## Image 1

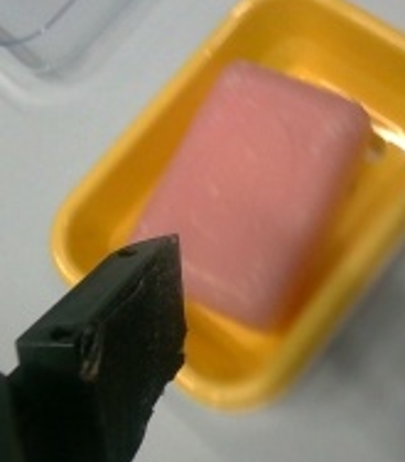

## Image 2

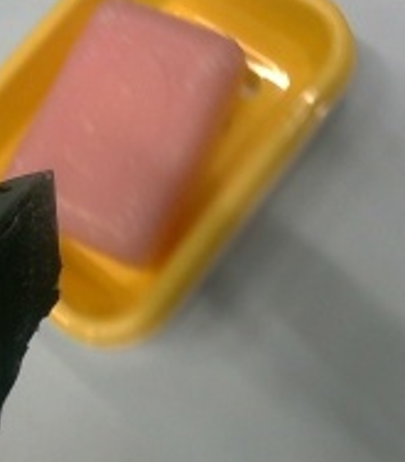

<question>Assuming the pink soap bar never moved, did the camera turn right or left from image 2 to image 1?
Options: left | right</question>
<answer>left</answer>
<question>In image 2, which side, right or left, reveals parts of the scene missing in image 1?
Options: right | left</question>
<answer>right</answer>
